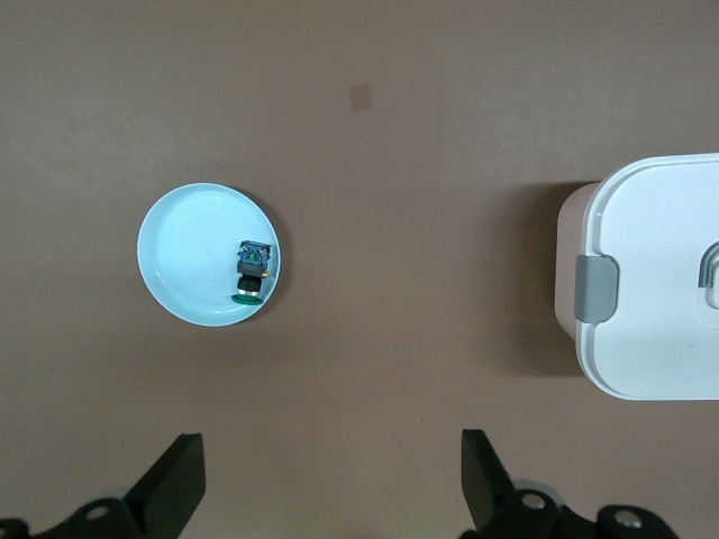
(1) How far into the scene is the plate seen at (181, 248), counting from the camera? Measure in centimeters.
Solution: 56.5 centimeters
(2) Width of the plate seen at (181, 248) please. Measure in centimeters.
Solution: 18.3 centimeters
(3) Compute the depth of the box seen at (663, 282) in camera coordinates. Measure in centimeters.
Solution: 40.4 centimeters
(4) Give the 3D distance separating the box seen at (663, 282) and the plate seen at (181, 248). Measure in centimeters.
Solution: 54.3 centimeters
